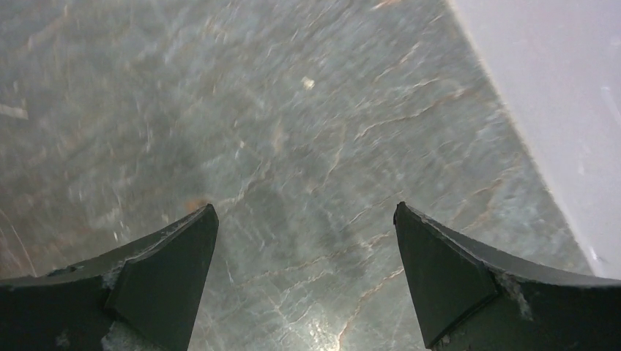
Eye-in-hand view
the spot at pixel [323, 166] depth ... 23.4 cm
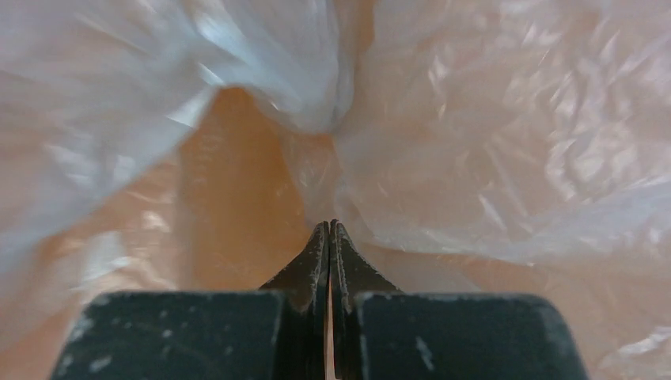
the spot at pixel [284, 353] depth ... 3.8 cm
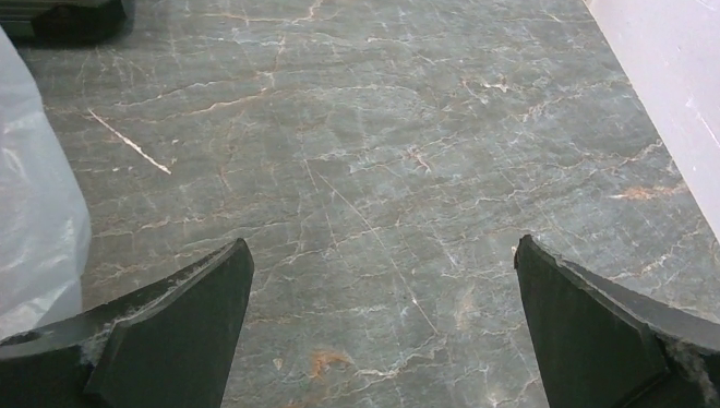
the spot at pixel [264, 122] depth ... 29.7 cm
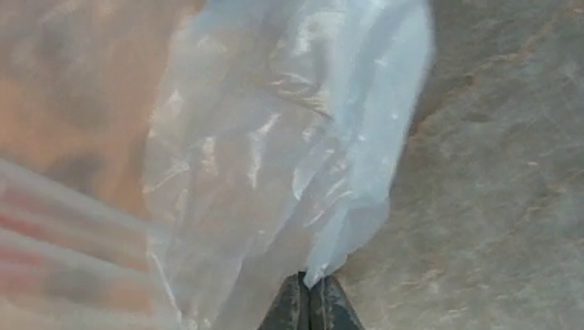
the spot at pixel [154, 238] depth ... 32.0 cm
